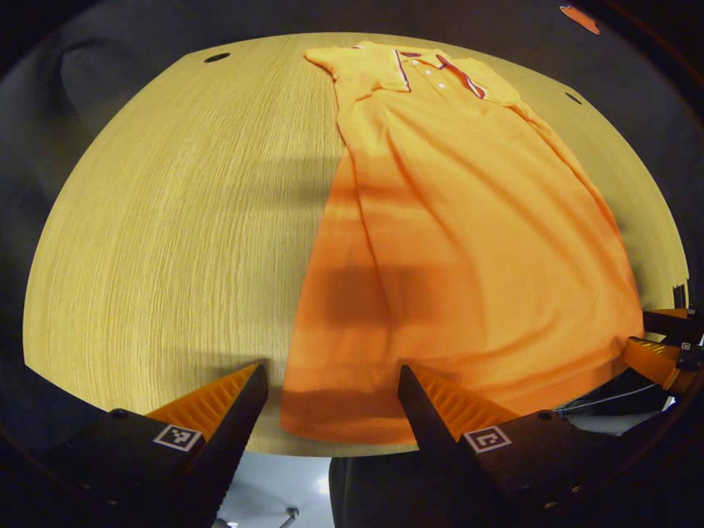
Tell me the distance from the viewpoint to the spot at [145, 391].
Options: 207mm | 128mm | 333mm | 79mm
128mm
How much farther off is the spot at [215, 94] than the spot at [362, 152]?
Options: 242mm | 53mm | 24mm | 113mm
53mm
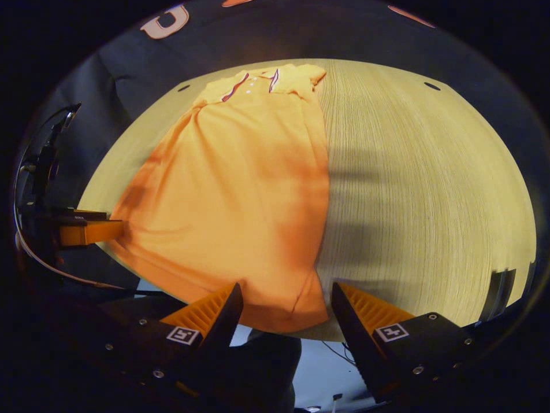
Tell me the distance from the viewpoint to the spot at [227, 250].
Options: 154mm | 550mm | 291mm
154mm
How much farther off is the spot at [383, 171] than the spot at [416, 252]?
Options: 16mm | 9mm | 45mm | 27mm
45mm
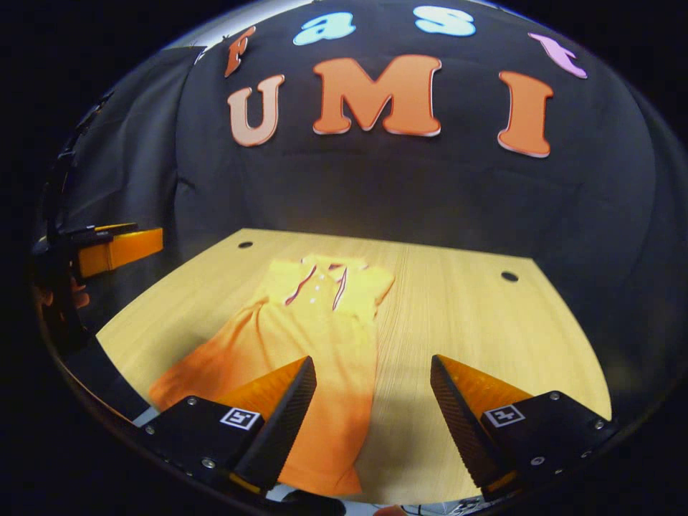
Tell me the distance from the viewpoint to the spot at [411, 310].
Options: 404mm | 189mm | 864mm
404mm
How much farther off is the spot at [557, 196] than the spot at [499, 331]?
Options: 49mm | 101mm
101mm
